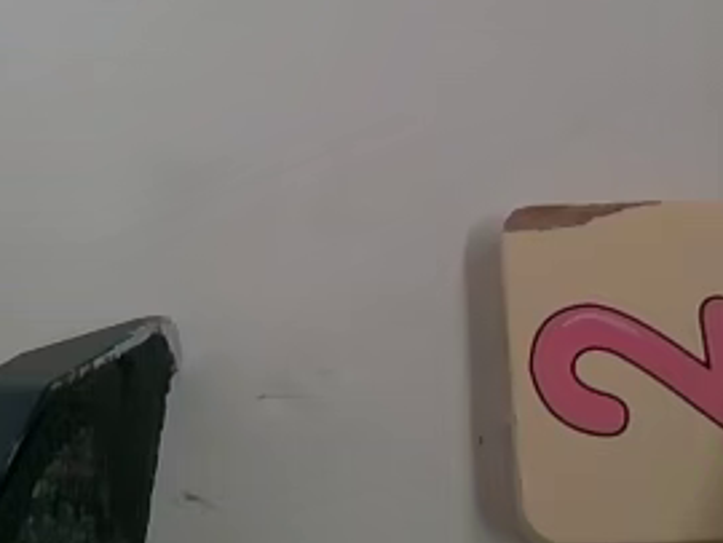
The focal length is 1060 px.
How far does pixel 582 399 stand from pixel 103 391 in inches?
1.73

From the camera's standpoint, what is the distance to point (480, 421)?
4.20 inches

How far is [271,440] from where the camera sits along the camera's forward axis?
106 mm

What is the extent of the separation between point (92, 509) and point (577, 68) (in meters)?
0.07

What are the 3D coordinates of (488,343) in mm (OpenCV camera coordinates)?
(14, 7, 110)

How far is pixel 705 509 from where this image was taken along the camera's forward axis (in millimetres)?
94

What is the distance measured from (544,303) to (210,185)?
0.133ft

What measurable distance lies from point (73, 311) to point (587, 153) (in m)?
0.06

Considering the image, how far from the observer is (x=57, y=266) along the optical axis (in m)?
0.12

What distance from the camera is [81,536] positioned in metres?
0.08

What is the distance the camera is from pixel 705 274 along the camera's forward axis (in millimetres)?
104

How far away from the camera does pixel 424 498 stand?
104 millimetres

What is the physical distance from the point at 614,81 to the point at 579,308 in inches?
1.32

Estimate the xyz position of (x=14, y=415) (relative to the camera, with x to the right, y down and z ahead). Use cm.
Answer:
(-2.3, 1.0, 7.3)

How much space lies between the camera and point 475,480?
10.4 cm

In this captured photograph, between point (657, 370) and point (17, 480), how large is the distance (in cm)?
5.9

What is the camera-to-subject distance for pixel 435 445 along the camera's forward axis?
0.347ft

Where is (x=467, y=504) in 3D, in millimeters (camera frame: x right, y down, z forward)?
(11, 23, 103)
